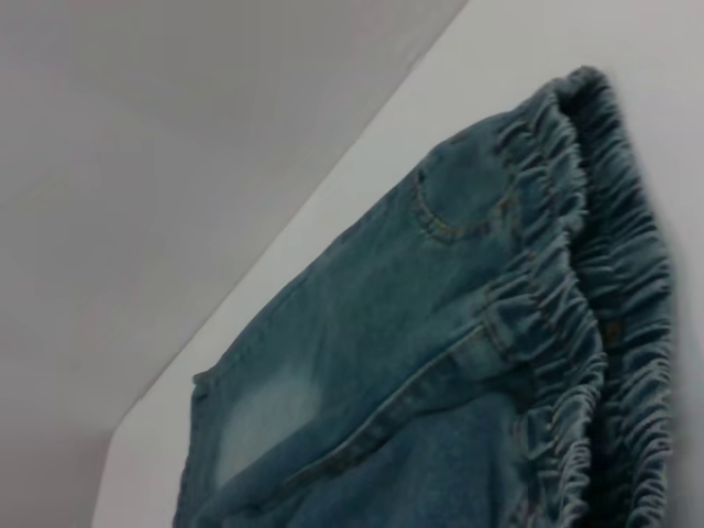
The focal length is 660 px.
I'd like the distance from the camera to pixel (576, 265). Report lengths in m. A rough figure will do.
0.26 meters.

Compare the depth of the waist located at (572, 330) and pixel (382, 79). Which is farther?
Pixel (382, 79).

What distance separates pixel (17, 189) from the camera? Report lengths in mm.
577 millimeters.

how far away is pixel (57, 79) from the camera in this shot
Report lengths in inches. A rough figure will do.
19 inches.

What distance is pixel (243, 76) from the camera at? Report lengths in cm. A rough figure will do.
49 centimeters.

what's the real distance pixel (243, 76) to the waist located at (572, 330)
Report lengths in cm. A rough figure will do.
34 centimeters.

